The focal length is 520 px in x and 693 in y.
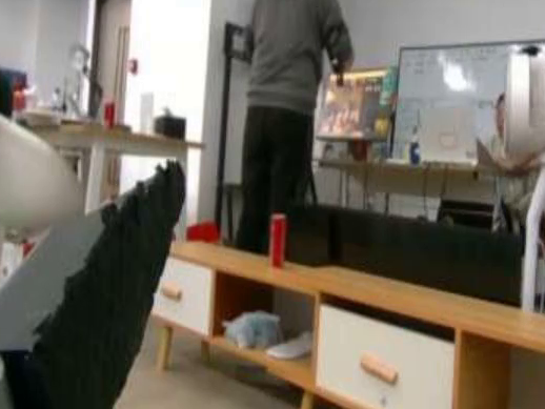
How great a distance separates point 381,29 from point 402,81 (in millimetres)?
596

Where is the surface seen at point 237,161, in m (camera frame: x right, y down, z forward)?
(-0.247, -0.255, 3.949)

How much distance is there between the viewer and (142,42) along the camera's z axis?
175.14 inches

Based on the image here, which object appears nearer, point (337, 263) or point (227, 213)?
point (337, 263)

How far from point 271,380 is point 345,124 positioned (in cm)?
140.9

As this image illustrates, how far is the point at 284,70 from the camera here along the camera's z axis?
2.47 m

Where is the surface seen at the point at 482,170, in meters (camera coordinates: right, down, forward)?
(1.035, -0.127, 2.389)

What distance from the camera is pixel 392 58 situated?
4.87 meters

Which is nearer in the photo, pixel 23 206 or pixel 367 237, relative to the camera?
pixel 367 237

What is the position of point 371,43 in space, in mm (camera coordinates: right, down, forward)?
(1017, -1237, 5059)

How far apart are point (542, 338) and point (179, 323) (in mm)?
1264

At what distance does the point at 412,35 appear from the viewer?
4718 millimetres

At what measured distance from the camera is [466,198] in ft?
8.67

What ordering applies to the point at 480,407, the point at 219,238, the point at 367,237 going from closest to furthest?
the point at 480,407
the point at 367,237
the point at 219,238

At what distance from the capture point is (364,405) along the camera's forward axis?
1345 millimetres

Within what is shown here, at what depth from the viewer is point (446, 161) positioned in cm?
247.1

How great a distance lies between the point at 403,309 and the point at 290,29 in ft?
4.87

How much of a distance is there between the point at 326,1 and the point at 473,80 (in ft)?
7.22

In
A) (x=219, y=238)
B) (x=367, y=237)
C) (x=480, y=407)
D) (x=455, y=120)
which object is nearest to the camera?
(x=480, y=407)

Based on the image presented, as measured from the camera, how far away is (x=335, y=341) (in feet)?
4.75

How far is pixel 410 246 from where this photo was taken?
1587 millimetres

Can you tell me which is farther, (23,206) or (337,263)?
(23,206)

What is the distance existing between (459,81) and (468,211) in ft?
5.96
